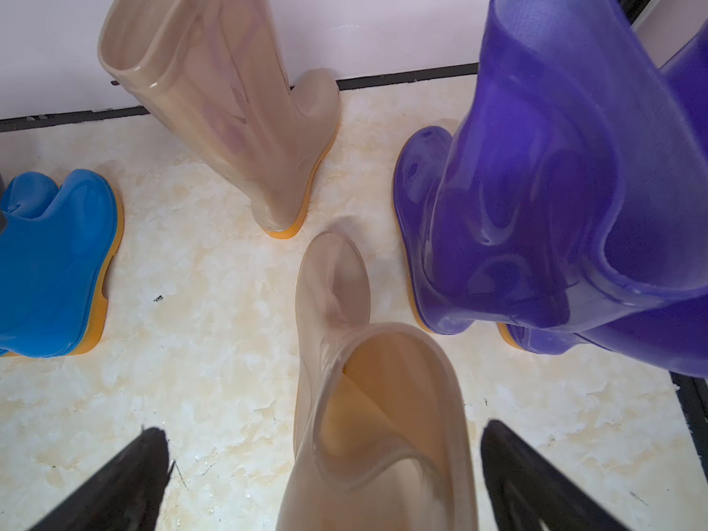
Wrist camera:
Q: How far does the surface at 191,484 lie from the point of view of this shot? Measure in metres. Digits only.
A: 0.336
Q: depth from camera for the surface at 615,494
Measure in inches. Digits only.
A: 13.2
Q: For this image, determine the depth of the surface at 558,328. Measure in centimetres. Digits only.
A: 20.5
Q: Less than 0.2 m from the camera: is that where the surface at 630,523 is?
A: No
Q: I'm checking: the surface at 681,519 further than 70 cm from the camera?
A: No
